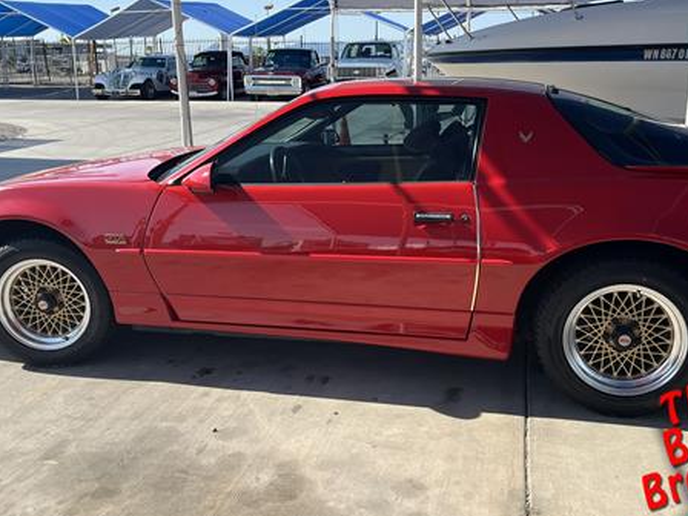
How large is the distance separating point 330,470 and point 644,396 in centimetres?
141

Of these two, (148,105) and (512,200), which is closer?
(512,200)

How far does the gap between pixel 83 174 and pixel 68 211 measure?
1.14 feet

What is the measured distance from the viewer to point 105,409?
3.28m

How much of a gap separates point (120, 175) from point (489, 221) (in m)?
1.88

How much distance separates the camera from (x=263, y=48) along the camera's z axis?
47460 millimetres

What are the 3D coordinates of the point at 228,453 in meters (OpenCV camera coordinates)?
(-0.47, 0.79, 2.90)

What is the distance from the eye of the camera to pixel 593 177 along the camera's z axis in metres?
3.02

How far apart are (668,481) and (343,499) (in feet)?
4.05

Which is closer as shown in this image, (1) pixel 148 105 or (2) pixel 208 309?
(2) pixel 208 309

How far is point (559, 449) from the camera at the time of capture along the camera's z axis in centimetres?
291

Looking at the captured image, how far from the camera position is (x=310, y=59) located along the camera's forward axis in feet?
77.7

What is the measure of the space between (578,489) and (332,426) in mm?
1029

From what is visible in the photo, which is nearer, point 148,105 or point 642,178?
point 642,178

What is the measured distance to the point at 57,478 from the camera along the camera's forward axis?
9.03 feet

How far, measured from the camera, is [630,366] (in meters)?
3.13

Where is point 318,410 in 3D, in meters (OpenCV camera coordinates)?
(-0.11, 0.69, 3.23)

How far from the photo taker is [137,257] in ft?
11.3

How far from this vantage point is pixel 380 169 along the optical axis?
3280 mm

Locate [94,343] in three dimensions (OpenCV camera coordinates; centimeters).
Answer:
(-128, 44, 365)

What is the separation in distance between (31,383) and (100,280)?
1.99 ft

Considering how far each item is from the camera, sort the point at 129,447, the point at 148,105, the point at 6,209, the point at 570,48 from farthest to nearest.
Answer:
the point at 148,105 → the point at 570,48 → the point at 6,209 → the point at 129,447

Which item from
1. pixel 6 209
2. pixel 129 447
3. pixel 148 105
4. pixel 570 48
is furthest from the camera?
pixel 148 105
